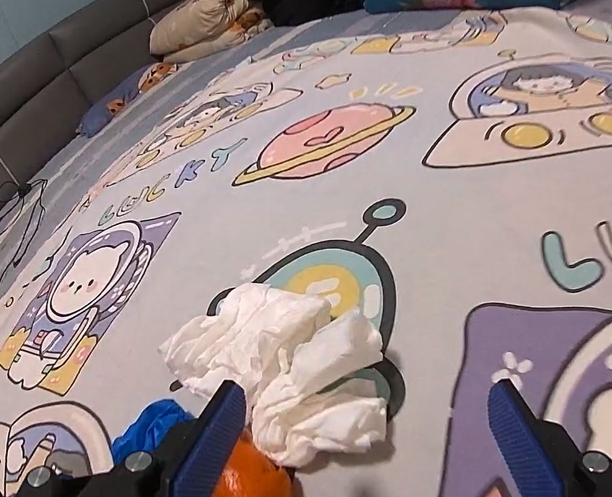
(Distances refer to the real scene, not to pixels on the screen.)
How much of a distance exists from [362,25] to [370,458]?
1129mm

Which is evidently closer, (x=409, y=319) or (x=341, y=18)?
(x=409, y=319)

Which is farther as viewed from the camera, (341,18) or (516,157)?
(341,18)

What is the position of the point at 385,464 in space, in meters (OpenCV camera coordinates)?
(0.035, 0.103, 0.157)

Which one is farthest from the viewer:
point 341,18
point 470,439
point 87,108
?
point 87,108

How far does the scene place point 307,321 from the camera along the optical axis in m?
0.209

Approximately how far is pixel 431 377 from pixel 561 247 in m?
0.113

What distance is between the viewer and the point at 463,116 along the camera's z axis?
0.336 metres

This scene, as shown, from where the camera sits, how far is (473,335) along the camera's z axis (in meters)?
0.185

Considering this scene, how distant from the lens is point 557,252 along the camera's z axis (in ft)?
0.628

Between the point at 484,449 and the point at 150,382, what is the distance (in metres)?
0.234

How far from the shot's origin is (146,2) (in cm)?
168.1

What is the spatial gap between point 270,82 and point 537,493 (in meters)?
0.708

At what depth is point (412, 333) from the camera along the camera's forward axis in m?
0.204

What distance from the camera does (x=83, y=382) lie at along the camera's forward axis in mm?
287

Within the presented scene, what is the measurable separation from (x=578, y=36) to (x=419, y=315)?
49.2 cm

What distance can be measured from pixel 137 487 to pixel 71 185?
3.907 feet

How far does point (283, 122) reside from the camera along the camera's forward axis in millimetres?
489

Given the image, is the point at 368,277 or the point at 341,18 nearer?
the point at 368,277

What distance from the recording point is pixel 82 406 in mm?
266

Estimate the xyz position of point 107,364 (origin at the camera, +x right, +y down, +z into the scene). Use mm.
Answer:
(-180, 96, 294)

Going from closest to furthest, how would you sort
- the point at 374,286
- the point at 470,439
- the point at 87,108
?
1. the point at 470,439
2. the point at 374,286
3. the point at 87,108

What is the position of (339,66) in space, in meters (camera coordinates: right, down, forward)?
(0.046, -0.305, 0.585)
